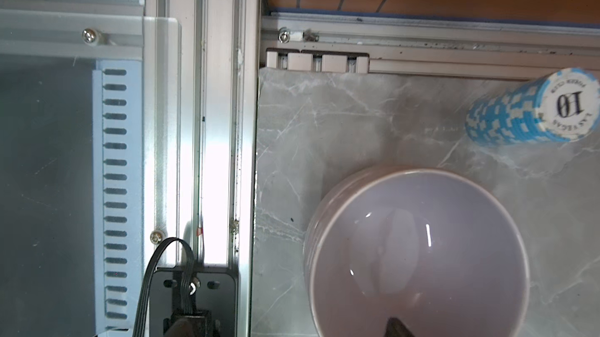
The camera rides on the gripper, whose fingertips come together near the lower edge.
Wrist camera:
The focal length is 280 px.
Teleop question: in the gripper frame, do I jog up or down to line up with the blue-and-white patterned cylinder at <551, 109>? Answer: Shift up.
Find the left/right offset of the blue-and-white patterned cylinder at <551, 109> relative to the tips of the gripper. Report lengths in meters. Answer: About 0.149 m right, I think.
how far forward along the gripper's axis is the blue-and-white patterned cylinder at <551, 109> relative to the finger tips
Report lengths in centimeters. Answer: 9.7 cm along the approach axis.
